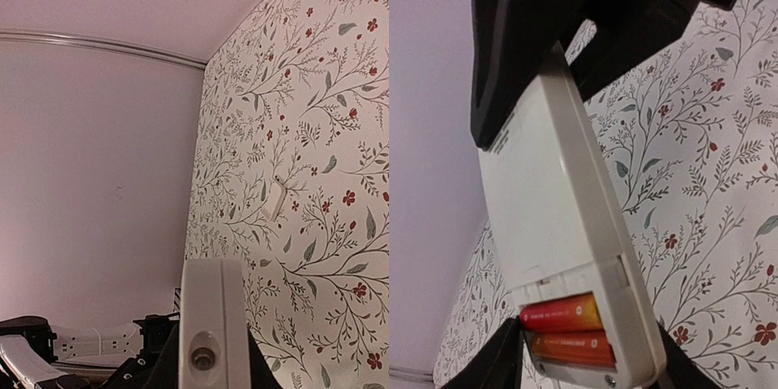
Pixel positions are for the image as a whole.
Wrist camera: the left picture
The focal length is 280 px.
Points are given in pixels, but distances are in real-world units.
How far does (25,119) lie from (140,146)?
36.8cm

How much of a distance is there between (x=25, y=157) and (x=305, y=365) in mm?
818

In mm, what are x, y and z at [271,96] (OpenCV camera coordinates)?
(127, -162, 428)

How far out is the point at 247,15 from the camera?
56.5 centimetres

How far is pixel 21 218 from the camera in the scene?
69.1 centimetres

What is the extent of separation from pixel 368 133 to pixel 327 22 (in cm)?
18.3

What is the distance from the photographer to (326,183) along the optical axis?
0.970 feet

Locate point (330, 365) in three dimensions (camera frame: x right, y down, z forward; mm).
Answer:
(146, 189, 237)

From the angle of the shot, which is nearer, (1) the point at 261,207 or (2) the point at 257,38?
(1) the point at 261,207

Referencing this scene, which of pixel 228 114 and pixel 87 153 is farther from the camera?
pixel 87 153

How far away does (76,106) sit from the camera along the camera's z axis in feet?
2.457

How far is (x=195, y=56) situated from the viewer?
0.822m

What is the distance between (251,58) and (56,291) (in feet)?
2.610

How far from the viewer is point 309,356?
0.890ft

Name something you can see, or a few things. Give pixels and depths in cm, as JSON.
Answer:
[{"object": "remote", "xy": [210, 312], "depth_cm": 6.1}]

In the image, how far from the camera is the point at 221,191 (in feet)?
1.919

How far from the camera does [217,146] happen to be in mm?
642

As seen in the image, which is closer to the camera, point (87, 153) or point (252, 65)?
point (252, 65)
